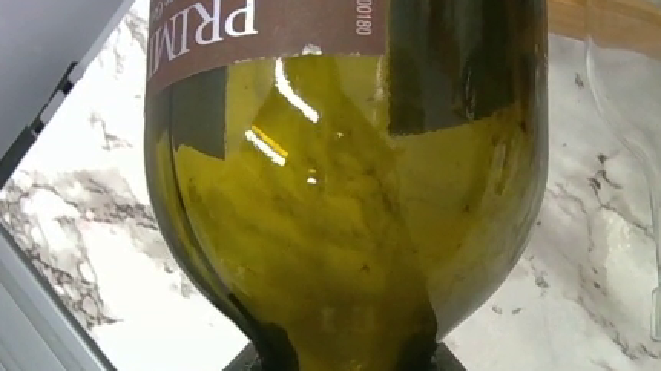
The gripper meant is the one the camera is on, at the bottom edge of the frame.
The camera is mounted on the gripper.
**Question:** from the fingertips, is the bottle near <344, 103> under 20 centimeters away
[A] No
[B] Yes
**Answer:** B

